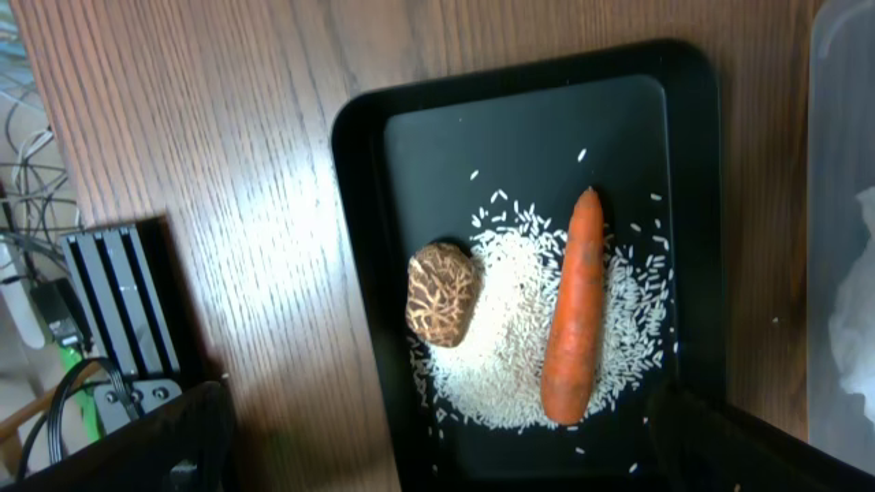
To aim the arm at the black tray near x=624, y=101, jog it 9.9 cm right and 3.8 cm up.
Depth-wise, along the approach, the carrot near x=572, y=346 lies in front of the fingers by 12.8 cm.
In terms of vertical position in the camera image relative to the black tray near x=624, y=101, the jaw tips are further down.
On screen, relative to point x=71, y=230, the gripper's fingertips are lower.
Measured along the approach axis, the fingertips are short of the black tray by 17.7 cm.
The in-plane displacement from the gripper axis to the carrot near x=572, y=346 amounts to 7.4 cm right and 8.7 cm down.
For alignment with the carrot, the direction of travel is right.
